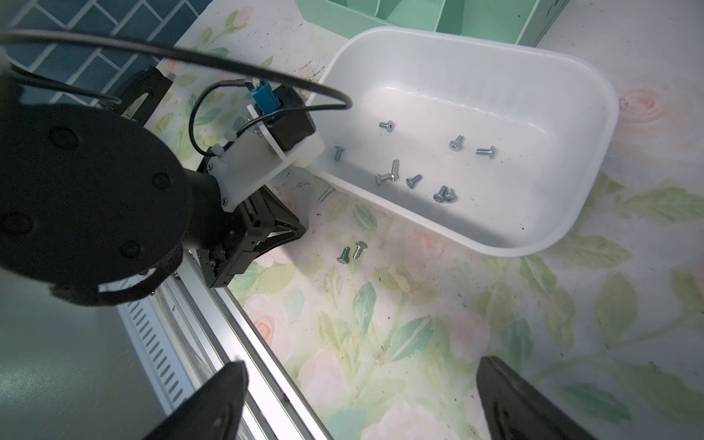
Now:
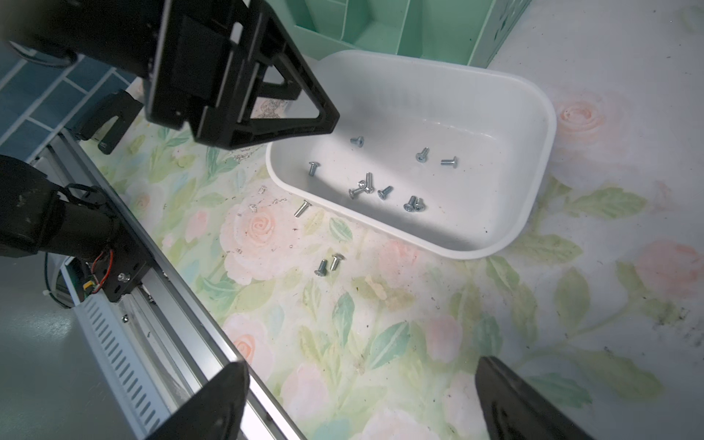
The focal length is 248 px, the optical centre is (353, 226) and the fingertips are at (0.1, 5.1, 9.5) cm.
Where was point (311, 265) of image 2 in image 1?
[333, 252]
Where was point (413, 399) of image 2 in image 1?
[433, 396]
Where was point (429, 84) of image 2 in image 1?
[470, 65]
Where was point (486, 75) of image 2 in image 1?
[537, 55]
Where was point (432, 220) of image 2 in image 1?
[463, 212]
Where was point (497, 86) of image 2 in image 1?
[548, 68]
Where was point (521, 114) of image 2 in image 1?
[574, 101]
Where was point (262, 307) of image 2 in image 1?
[283, 291]
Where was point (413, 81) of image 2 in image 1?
[452, 61]
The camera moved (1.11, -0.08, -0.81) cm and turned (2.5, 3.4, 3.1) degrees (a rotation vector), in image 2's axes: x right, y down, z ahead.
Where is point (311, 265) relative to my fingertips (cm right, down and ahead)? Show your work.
Match in image 1: (333, 252)
Lens distortion: small
Without the rotation = (333, 252) rotated by (-2.5, -3.4, -3.1) degrees = (320, 265)
Disparity in x = 320 − 311 = 9 px, too small to triangulate
Estimated depth ≈ 28.2 cm
Right of the camera ≈ -4.8 cm
Down from the camera ≈ 4.1 cm
Offset = (right, down, depth) − fingertips = (-4.8, 4.1, 28.2) − (0.1, 5.1, 9.5) = (-4.9, -1.0, 18.7) cm
Between the fingers? no
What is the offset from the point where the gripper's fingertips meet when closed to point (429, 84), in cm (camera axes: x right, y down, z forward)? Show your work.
Match in image 1: (470, 65)
Lens distortion: small
Without the rotation = (470, 65) rotated by (-2.5, -3.4, -3.1) degrees = (442, 78)
Disparity in x = 442 − 429 = 13 px
Pixels from centre = 442 − 353 = 89 px
Depth = (focal length × move right − pixels from centre × move ahead) ÷ disparity = (248 × 1.11 − 89 × (-0.81)) ÷ 13 = (275.28 − (-72.09)) ÷ 13 = 347.37 ÷ 13 = 26.7 cm
Right of the camera ≈ 8.2 cm
Down from the camera ≈ -14.3 cm
Offset = (right, down, depth) − fingertips = (8.2, -14.3, 26.7) − (0.1, 5.1, 9.5) = (8.1, -19.4, 17.2) cm
Between the fingers? no
